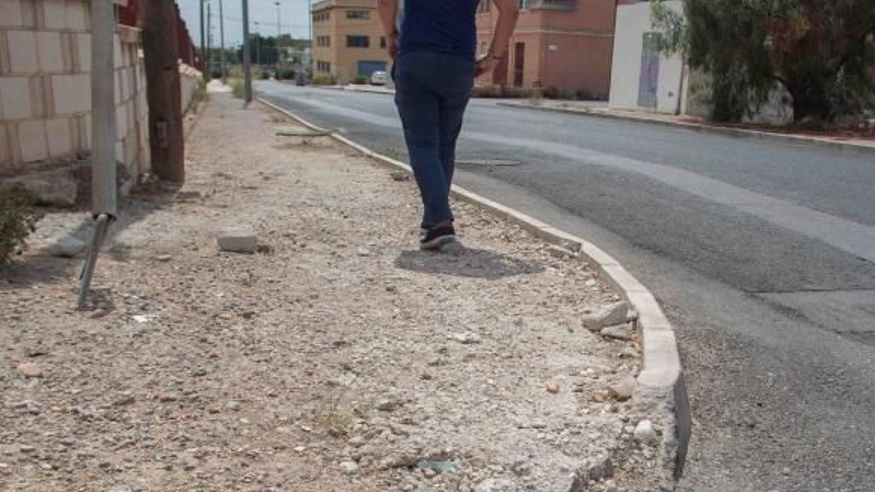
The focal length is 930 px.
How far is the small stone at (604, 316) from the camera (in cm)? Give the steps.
Opposite edges: (582, 325), (632, 308)
Physical size ≈ 26.1 cm
Apparent size = √((632 − 582)² + (325 − 308)²) = 53 px
Depth = focal length × physical size ÷ apparent size = 930 × 26.1 ÷ 53 = 458.0 cm
